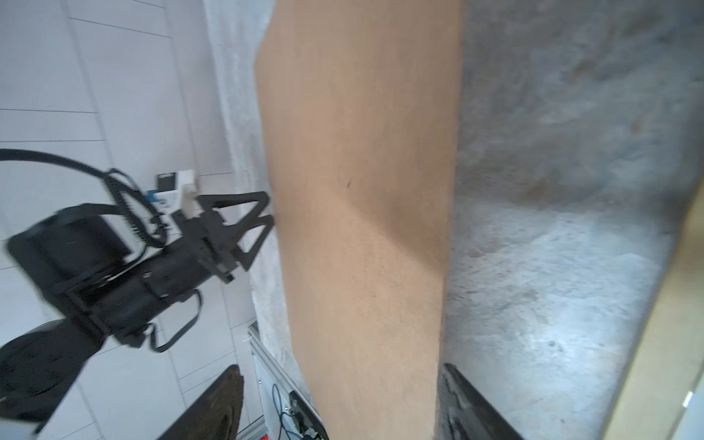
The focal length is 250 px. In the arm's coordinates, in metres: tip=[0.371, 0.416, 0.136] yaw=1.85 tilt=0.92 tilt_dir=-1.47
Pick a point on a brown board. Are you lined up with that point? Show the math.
Brown board: pixel (323, 89)
Where the gripper would land if lowered vertically: (471, 283)
Gap right in the picture ≈ -0.097 m
Gap up in the picture ≈ 0.113 m
Picture right, in the arm's axes = (cos(yaw), sin(yaw)) = (cos(1.85), sin(1.85)) = (-0.276, 0.961)
Picture up, in the arm's axes = (-sin(yaw), cos(yaw)) = (-0.961, -0.276)
Move = gap right × picture right + gap up × picture up = -0.097 × (-0.276, 0.961) + 0.113 × (-0.961, -0.276) = (-0.082, -0.124) m
Goal = tip + move = (0.371, 0.416) + (-0.082, -0.124) = (0.289, 0.292) m
Length of the move = √((-0.082)² + (-0.124)²) = 0.149 m
Lined up (within 0.02 m)? 0.149 ≥ 0.02, so no
